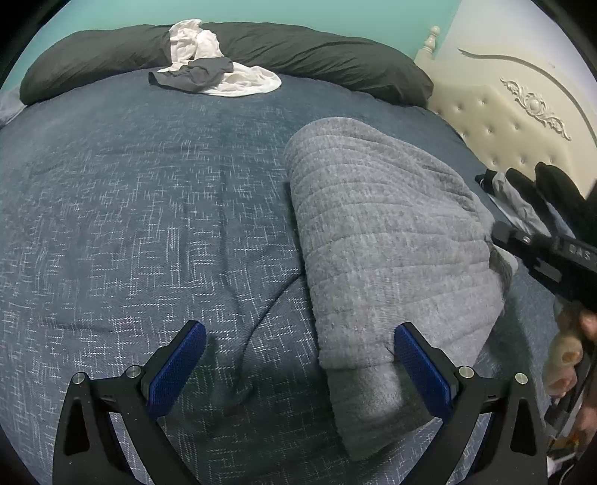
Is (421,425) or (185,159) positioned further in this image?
(185,159)

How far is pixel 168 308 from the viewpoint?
132 mm

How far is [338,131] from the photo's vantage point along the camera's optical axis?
165mm

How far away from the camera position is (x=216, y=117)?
0.996 feet

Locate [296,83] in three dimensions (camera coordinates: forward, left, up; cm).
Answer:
(57.1, 1.2, 53.0)

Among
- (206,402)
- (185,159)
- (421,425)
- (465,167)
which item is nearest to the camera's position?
(421,425)

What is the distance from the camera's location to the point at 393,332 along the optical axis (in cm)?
10.2

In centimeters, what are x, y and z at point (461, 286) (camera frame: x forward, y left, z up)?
(12.8, -11.0, -2.2)

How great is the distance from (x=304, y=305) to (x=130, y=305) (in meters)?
0.126

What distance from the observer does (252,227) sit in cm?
18.9

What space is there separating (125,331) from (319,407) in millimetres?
137

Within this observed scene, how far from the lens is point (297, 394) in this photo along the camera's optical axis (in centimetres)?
12.8

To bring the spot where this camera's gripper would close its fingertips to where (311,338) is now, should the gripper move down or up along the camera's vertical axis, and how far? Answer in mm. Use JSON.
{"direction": "down", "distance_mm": 24}

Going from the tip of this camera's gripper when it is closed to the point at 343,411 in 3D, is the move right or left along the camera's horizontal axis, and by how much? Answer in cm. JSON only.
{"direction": "right", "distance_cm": 2.4}

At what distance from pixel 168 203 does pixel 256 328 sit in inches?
5.23

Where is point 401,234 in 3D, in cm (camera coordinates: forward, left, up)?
(12.6, -6.0, 1.2)

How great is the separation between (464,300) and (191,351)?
0.545 feet

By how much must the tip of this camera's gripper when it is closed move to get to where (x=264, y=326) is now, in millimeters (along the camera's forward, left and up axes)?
(18, 24, -14)

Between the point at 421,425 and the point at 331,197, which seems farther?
the point at 331,197

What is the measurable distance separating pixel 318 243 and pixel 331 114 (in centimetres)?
44.2

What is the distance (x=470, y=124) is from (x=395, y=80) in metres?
0.385

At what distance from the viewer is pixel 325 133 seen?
16.4 cm

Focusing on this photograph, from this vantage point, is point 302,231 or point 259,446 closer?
point 259,446

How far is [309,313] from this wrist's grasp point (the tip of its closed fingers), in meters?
0.036

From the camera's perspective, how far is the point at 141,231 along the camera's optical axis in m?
0.153

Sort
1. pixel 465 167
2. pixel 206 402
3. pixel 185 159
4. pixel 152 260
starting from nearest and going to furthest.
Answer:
pixel 206 402 < pixel 152 260 < pixel 185 159 < pixel 465 167

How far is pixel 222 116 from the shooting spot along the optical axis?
0.312 m
